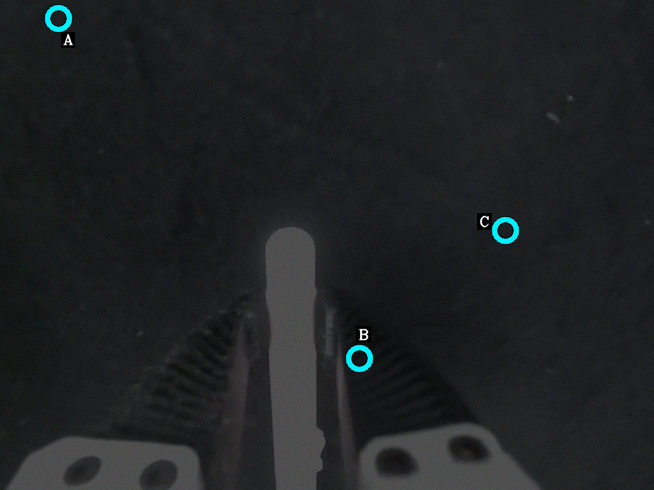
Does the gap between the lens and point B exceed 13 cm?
No
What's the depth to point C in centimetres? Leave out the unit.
11.3
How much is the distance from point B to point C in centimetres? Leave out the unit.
4.8
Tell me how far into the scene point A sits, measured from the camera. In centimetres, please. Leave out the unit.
9.6
